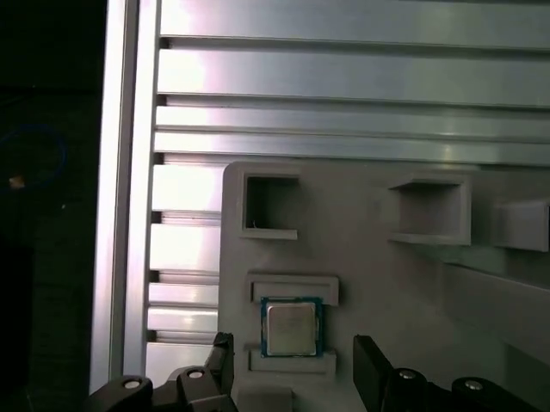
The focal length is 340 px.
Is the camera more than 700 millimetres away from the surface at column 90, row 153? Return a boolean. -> true
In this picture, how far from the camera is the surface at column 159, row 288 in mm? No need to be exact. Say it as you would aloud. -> two hundred twenty-eight millimetres
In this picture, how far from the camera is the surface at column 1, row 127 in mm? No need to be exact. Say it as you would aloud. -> one thousand ninety-six millimetres
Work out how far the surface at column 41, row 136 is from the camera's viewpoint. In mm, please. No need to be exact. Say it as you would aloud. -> one thousand ninety-five millimetres
